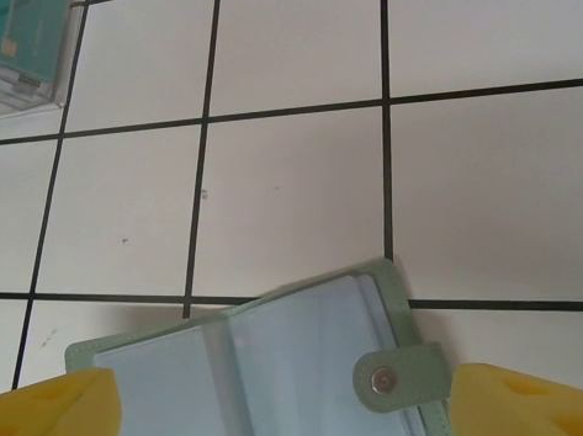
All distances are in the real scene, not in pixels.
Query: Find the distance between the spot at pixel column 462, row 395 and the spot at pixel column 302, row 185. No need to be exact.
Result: Close to 17 centimeters.
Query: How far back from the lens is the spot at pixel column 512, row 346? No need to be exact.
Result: The depth is 20 centimeters.
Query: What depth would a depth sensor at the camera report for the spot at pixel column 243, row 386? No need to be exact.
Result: I'd say 22 centimeters.
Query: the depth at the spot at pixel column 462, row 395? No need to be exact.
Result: About 9 centimeters from the camera.
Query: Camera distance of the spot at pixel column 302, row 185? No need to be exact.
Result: Approximately 25 centimeters.
